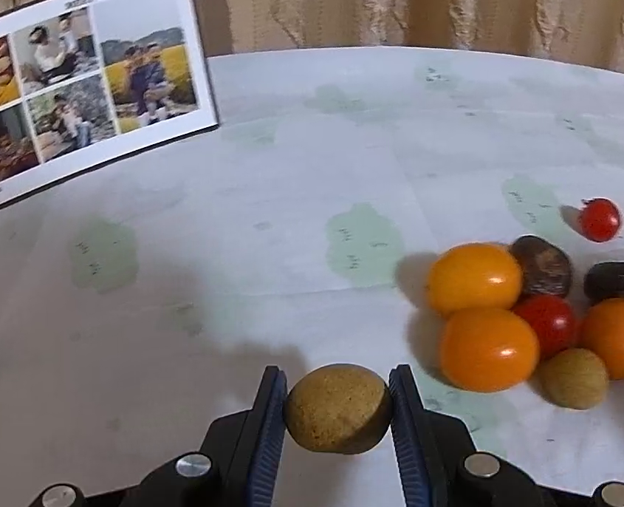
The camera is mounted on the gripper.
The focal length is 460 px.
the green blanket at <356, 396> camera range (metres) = green blanket not found
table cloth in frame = yes
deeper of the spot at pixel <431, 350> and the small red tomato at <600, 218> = small red tomato at <600, 218>
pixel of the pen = not in this picture
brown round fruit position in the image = <337, 406>
